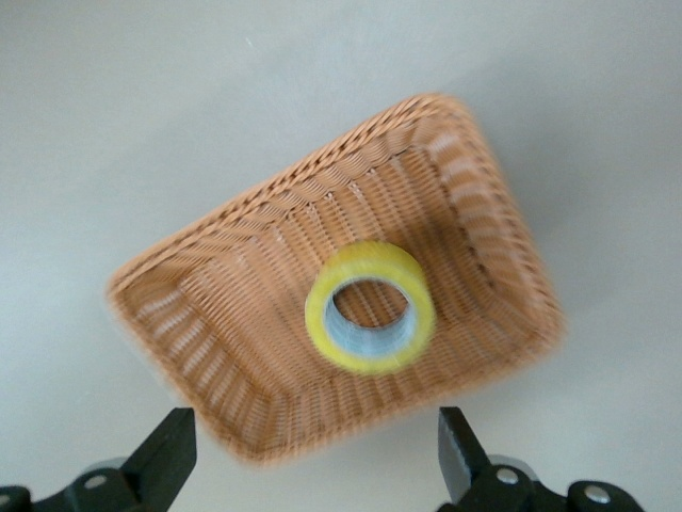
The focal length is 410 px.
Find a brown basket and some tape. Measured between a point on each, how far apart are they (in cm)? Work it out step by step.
Brown basket: at (211, 299), depth ≈ 41.7 cm
Tape: at (358, 349), depth ≈ 38.0 cm
Gap in the image plane ≈ 15.3 cm
Depth gap = 41.7 - 38.0 = 3.7 cm
Distance = √(gap in the image plane² + depth gap²) = √(15.3² + 3.7²) = 15.7 cm
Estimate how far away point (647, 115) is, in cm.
33.6
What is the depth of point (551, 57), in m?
0.327
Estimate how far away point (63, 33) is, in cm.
34.6
